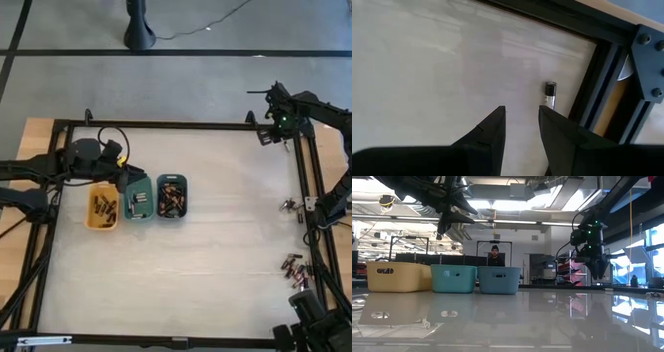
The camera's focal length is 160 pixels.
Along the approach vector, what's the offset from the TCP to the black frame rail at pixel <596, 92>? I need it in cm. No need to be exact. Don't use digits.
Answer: Five centimetres
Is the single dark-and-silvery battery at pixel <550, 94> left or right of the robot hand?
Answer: Right
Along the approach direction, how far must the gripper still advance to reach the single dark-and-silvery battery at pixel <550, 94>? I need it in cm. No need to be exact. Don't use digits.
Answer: Five centimetres
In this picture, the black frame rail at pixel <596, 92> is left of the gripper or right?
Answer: Right
